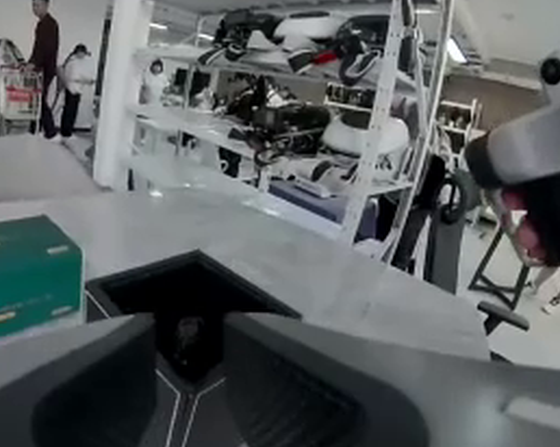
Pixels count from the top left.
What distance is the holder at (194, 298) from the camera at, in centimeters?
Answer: 23.5 cm.
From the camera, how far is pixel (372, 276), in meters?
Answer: 0.572 m.
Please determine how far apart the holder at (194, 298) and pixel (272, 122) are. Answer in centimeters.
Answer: 132.2 cm.
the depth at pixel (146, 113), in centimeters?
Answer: 212.0 cm.
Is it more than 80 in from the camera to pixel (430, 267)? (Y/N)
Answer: N.
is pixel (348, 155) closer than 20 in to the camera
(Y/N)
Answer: N.
